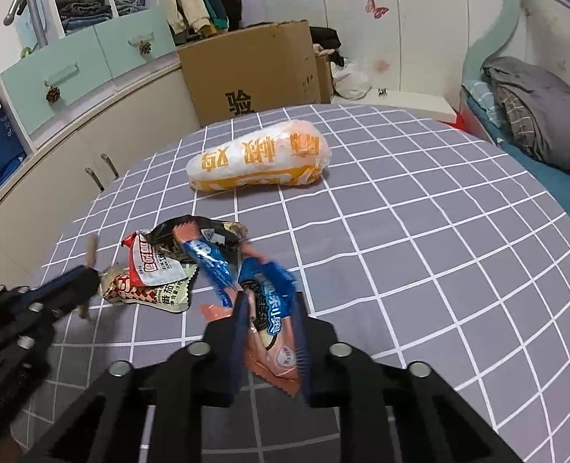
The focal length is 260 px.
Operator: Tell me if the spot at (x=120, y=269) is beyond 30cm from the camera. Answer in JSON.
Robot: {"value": false}
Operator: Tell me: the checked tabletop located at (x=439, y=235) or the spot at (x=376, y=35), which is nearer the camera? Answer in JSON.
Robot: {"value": "checked tabletop located at (x=439, y=235)"}
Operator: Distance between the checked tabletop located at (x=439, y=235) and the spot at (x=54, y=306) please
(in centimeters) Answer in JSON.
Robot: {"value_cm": 23.9}
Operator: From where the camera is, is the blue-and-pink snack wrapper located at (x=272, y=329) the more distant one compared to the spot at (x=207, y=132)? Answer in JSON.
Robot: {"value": false}
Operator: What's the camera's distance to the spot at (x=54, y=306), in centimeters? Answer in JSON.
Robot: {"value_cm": 9.2}
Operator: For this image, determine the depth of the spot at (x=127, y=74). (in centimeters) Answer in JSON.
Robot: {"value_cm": 71.7}
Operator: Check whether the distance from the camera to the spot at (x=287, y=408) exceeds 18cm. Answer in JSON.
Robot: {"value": false}
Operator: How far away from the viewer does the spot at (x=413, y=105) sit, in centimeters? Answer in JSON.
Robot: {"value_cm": 110.0}
